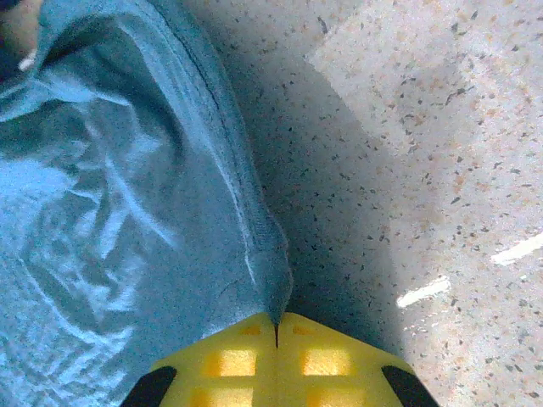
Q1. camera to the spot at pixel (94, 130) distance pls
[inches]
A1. 8.1 inches.

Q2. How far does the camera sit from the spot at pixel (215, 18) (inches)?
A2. 6.6 inches.

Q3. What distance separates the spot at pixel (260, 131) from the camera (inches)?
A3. 6.9 inches.

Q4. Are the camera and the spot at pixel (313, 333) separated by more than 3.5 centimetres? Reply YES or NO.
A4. YES.

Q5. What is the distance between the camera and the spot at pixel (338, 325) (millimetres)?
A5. 188 millimetres.

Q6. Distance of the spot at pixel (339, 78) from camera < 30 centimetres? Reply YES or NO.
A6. YES.

